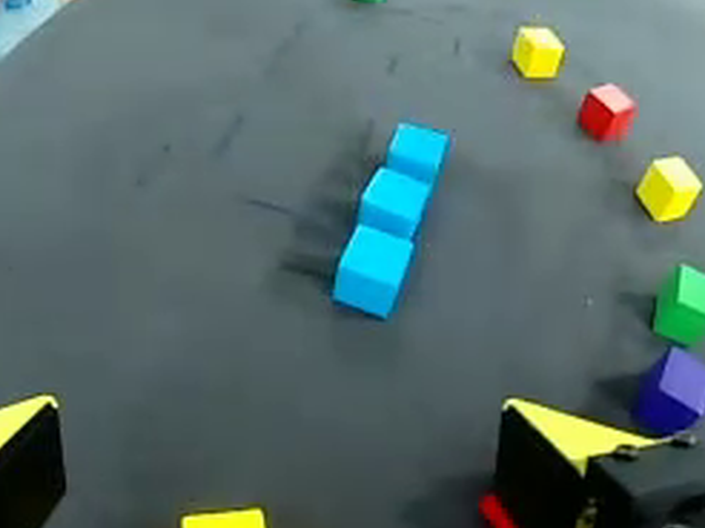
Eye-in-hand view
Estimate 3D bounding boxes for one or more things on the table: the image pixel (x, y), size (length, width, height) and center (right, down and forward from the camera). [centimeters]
1. blue cube: [373, 265], [3.2, 3.1, 3.0], [1.0, 0.7, 30.4] cm

